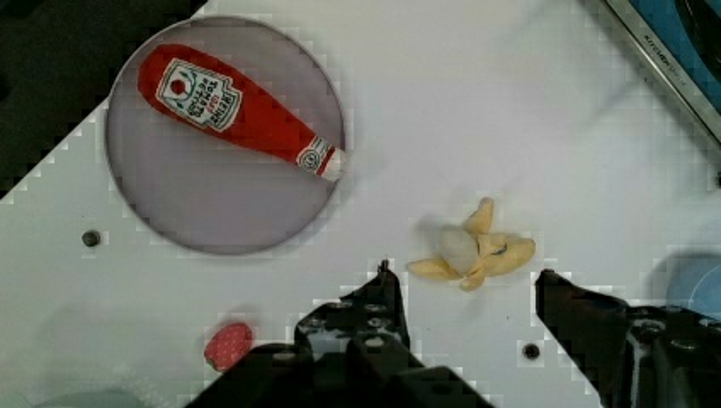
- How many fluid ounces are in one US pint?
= 16 fluid ounces
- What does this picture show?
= A robot gripper hovers over a white table holding a red ketchup bottle on a round plate, a peeled toy banana and a small red berry-like item.
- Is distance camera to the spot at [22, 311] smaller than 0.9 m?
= yes
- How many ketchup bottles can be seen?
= There is one ketchup bottle.
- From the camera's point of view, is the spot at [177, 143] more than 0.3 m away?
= yes
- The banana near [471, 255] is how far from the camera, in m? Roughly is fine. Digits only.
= 0.57
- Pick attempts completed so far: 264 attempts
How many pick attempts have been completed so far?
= 264 attempts
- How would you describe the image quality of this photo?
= Low resolution, with blocky compression artifacts
